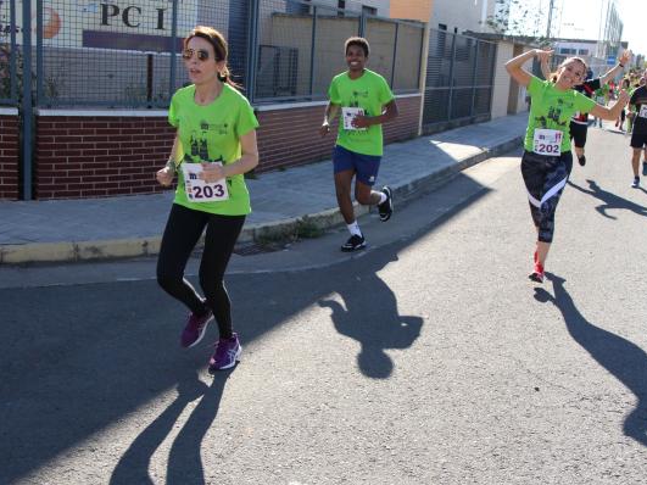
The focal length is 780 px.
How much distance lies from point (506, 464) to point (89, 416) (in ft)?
6.85

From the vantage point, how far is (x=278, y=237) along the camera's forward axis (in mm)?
8143

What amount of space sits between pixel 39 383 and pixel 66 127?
479cm

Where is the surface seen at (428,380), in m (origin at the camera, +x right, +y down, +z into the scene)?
(0.63, 0.83, 4.64)

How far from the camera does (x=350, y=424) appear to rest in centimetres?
402

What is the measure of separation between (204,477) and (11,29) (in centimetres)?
629

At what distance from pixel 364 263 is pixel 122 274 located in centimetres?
225

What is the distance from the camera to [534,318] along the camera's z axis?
19.4 ft

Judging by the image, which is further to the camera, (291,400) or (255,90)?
(255,90)

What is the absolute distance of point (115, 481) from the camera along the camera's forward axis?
3.36 meters

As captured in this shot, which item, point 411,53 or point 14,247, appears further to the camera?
point 411,53

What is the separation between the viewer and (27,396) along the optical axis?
4147 mm

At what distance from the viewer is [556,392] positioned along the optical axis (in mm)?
4545

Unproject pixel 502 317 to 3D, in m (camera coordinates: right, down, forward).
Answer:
(1.37, 0.57, 5.91)

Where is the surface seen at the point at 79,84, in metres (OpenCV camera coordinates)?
(-2.75, -1.78, 8.76)

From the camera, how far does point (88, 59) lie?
890cm

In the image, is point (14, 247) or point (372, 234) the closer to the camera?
point (14, 247)

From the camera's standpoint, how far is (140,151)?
909 centimetres

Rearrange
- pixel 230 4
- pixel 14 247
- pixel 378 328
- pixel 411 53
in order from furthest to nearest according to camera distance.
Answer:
pixel 411 53, pixel 230 4, pixel 14 247, pixel 378 328

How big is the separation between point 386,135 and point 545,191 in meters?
9.61

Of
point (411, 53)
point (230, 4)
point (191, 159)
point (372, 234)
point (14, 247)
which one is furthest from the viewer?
point (411, 53)

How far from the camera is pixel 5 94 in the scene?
27.5 feet

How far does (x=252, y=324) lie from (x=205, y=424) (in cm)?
160
